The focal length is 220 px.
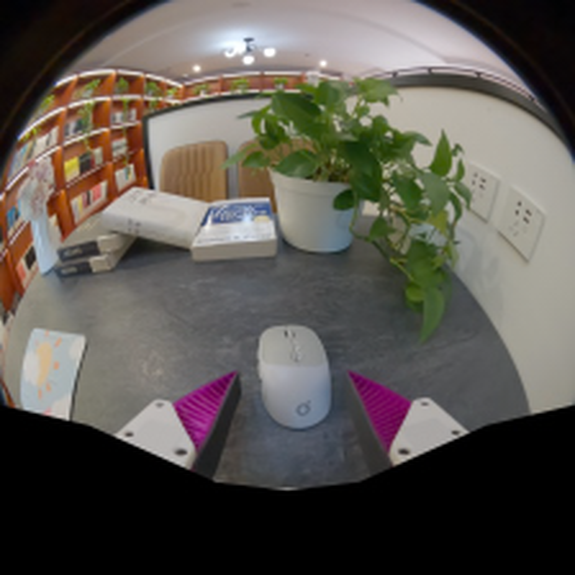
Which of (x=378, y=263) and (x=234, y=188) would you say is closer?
(x=378, y=263)

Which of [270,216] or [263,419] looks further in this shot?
[270,216]

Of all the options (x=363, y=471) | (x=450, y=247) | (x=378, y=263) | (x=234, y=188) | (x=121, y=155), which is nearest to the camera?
(x=363, y=471)

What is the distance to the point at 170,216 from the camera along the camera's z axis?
14.32 inches

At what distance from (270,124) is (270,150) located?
0.137 ft

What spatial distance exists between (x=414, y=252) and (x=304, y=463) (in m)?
0.272

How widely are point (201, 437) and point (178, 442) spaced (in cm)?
1.2

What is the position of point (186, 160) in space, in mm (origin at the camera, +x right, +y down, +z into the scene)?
(-563, -699, 1002)

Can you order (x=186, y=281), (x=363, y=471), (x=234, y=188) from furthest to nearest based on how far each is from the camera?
(x=234, y=188) > (x=186, y=281) > (x=363, y=471)

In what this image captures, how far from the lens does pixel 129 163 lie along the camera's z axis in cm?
205.9

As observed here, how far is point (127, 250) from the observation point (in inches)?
15.08

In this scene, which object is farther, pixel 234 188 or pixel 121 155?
pixel 121 155

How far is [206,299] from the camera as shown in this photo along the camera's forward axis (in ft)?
0.944

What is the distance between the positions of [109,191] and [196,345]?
8.494ft

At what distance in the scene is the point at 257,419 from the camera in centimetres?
17.5

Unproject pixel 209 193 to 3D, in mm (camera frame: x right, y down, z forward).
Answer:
(-442, -522, 1130)

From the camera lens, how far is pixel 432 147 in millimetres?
352

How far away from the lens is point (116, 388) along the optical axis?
173mm

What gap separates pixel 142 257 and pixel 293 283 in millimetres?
294

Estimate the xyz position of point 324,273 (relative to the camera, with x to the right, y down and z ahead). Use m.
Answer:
(0.056, -0.020, 0.337)

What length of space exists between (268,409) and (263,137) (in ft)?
1.106

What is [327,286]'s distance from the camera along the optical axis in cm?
31.4

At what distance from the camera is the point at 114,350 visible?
210 mm
